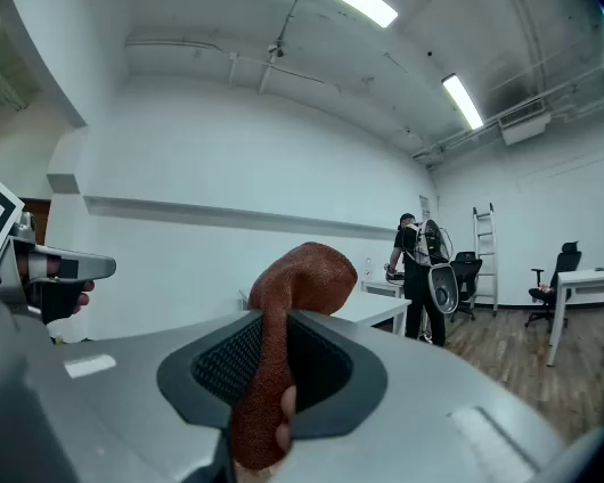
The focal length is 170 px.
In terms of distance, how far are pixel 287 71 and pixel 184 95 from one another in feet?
3.84

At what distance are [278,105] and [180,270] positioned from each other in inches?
83.43

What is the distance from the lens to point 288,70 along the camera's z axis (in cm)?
137.3

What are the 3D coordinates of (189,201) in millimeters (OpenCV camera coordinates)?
(-948, -337, 1251)

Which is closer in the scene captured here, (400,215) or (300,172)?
(300,172)

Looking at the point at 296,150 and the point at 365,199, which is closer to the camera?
the point at 296,150

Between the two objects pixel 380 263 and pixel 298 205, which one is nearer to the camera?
pixel 298 205

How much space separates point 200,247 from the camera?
136.0cm

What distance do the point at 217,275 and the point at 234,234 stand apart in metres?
0.41

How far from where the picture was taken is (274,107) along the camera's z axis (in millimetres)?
1686

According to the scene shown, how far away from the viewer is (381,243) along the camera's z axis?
2376 mm

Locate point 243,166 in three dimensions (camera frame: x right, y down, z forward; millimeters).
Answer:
(-550, -711, 1482)

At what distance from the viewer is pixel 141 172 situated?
3.480 feet

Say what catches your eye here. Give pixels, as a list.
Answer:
- cloth (301, 279)

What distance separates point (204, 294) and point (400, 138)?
3535 mm

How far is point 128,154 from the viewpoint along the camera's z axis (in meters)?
0.99

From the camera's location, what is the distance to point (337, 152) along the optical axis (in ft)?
6.65

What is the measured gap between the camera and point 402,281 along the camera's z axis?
1.84 metres
